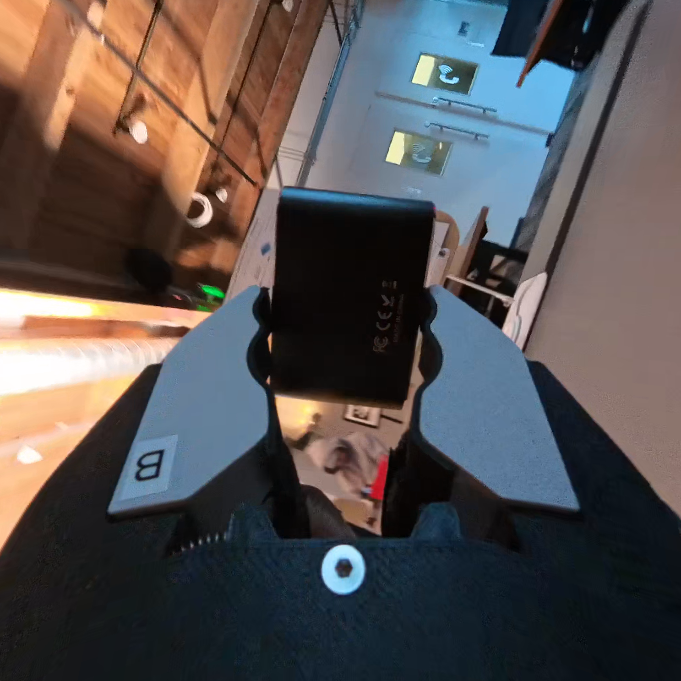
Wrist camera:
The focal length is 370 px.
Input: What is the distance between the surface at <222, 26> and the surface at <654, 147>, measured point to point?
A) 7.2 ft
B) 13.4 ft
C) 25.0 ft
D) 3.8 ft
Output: B) 13.4 ft
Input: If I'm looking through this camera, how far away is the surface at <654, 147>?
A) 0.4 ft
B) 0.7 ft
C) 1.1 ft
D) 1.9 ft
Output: C) 1.1 ft
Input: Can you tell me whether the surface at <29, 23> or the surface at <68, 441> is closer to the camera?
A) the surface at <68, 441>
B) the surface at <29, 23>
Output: B) the surface at <29, 23>
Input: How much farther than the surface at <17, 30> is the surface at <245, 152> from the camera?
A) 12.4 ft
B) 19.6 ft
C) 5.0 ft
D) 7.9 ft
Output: D) 7.9 ft
